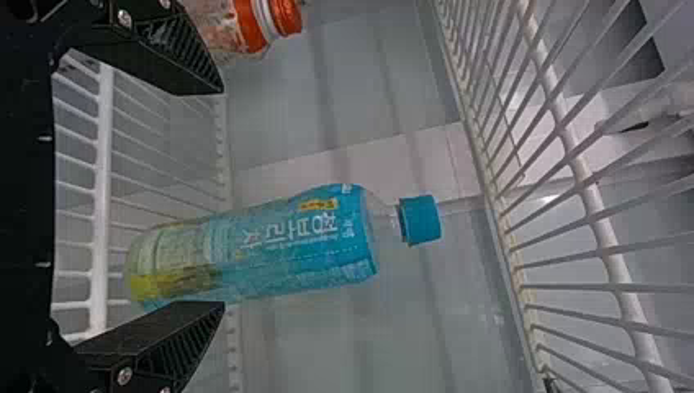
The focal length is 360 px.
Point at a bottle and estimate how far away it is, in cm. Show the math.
Position in the image: (301, 244)
Opposite edges: (127, 268), (437, 219)
Size in pixels = sqrt((437 - 127)**2 + (268 - 219)**2) = 314 px
Actual size ~ 20.3 cm
Depth = focal length * actual size / size in pixels = 360 * 20.3 / 314 = 23.3 cm
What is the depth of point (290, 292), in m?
0.231
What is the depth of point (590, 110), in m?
0.356
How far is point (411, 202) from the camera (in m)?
0.229
